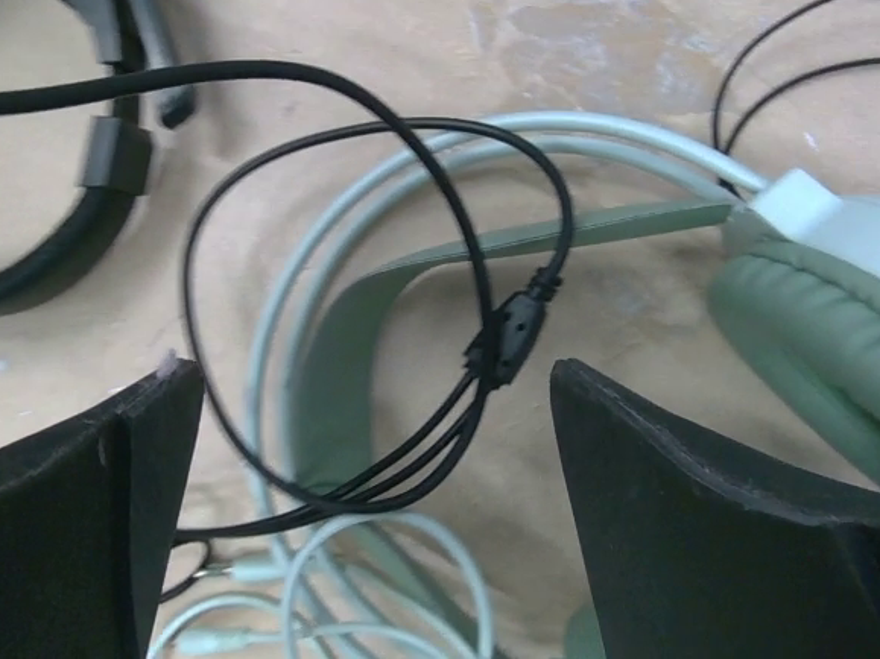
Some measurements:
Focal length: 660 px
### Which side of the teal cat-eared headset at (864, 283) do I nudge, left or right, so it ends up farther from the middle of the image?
left

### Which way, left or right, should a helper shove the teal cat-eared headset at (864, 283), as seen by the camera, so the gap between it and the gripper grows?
right

